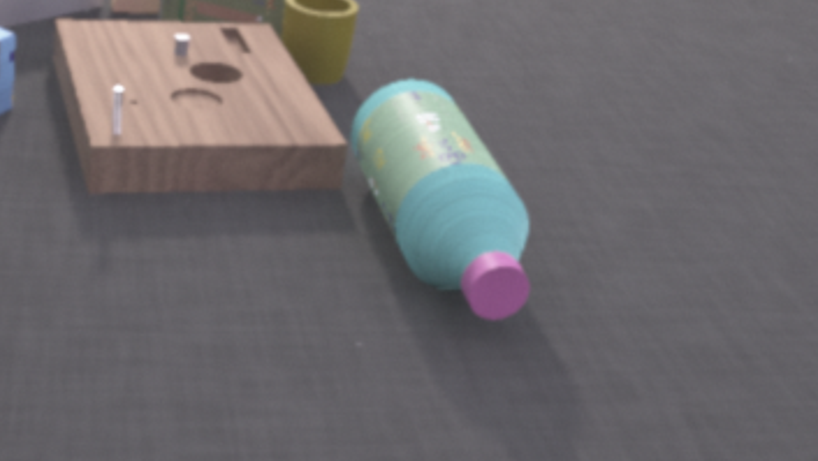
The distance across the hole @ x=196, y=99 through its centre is 1.2 inches.
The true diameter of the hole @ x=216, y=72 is 1.3 inches.
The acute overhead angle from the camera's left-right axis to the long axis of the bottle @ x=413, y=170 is 75 degrees.
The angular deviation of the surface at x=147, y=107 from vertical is 90 degrees.
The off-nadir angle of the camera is 62 degrees.
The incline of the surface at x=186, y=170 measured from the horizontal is 90 degrees.
